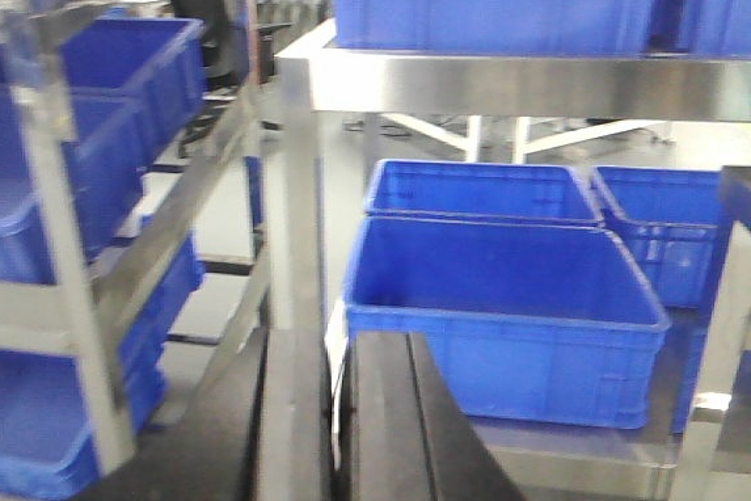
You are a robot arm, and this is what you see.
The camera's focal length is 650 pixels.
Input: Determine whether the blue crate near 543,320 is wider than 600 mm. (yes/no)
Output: no
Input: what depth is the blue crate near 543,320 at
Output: approx. 833 mm
